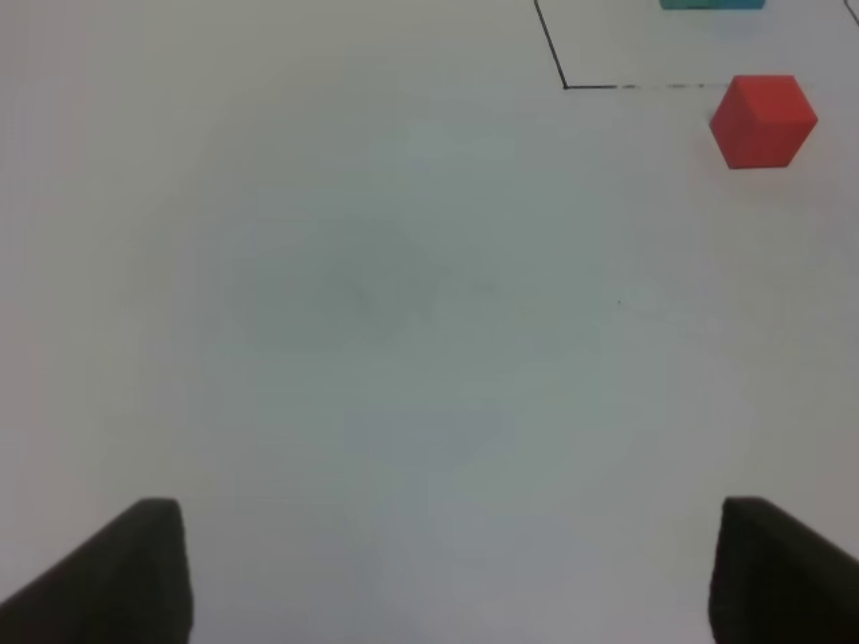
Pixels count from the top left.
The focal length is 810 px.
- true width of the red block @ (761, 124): 65 mm.
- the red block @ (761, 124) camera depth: 476 mm.
